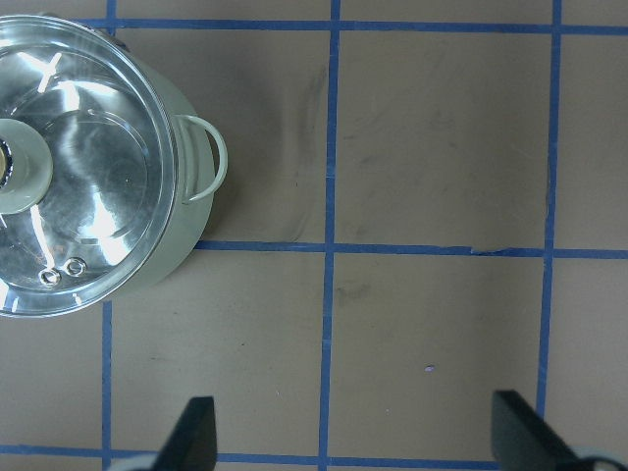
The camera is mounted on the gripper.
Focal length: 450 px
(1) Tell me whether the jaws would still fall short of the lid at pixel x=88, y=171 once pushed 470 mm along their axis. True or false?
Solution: false
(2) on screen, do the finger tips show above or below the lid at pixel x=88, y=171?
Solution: below
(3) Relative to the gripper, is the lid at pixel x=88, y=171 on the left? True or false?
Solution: true
